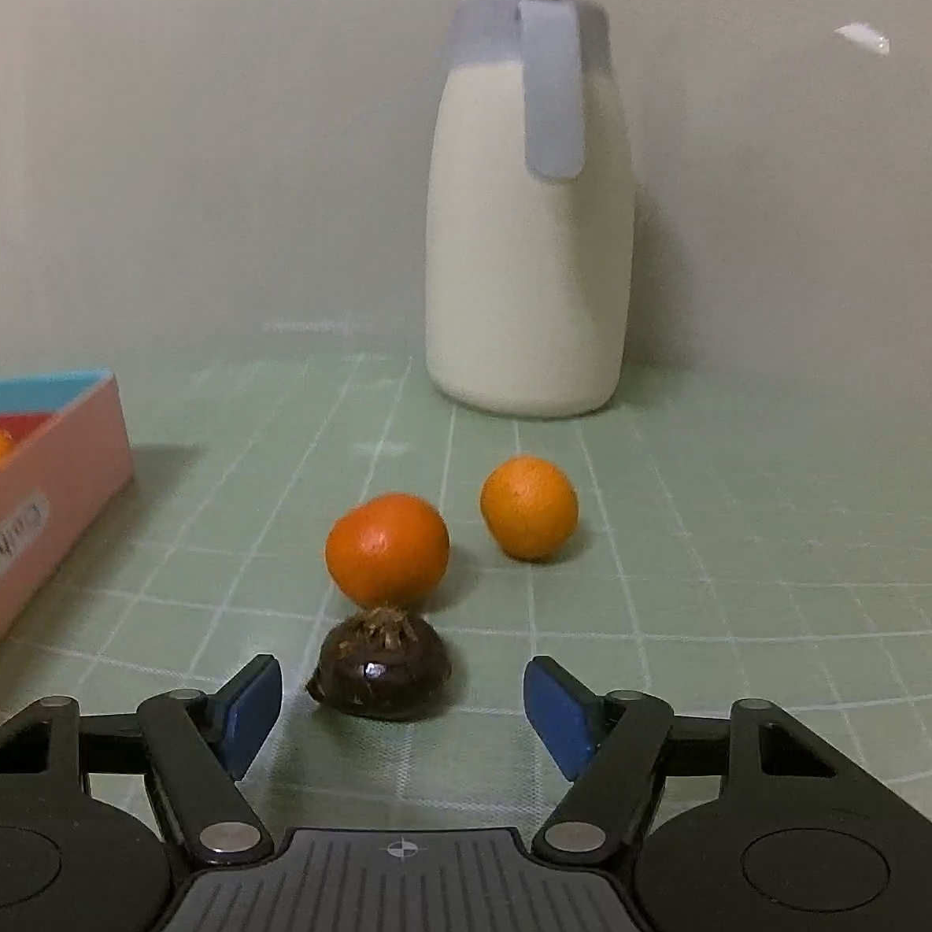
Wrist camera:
What does the dark brown round fruit near [384, 665] measure across? Tell me briefly.
=> Somewhere near 3.5 cm.
Calculate the distance from the dark brown round fruit near [384, 665] to the white jug near [519, 353]. Tell me briefly.
=> Best guess: 21.8 cm.
From where the camera stands, is the dark brown round fruit near [384, 665] or the white jug closer? Tell me briefly.
=> Looks like the dark brown round fruit.
